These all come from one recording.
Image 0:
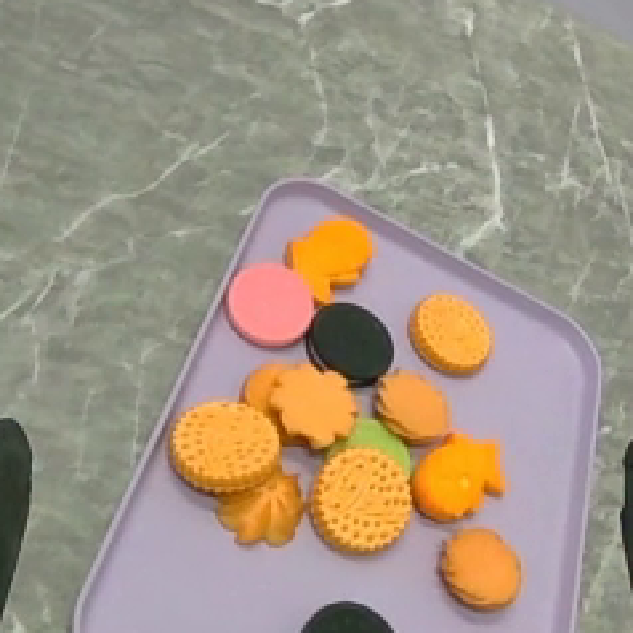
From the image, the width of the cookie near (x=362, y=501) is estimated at forty-eight millimetres.
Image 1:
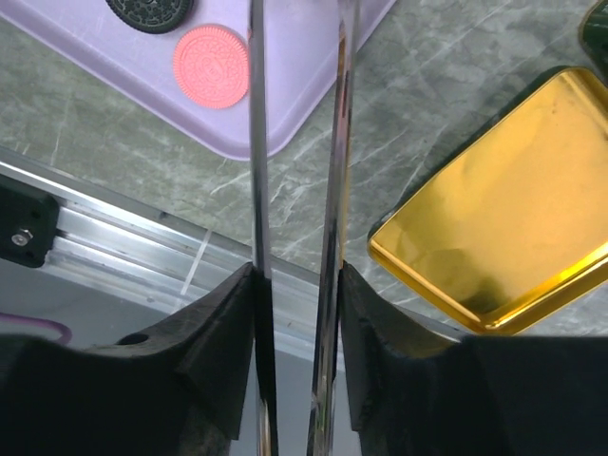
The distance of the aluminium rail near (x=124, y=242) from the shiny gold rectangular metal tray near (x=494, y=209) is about two hundred eighty-one millimetres.
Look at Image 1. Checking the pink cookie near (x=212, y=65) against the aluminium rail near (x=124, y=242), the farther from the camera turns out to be the aluminium rail.
